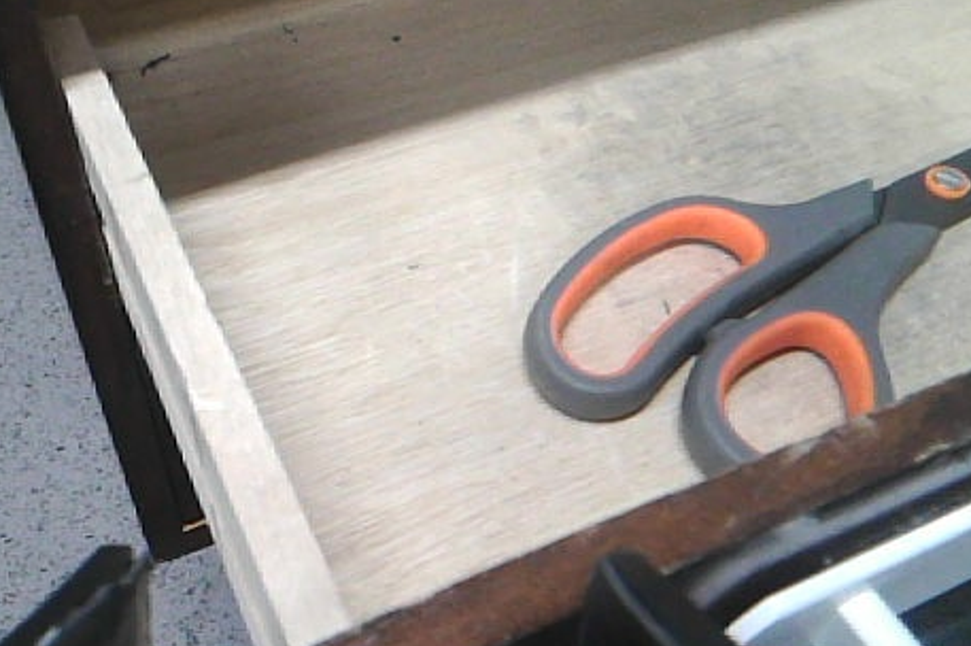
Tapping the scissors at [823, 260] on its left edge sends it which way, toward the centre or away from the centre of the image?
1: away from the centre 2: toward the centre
1
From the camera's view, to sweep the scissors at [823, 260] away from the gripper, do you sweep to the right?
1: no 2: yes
2
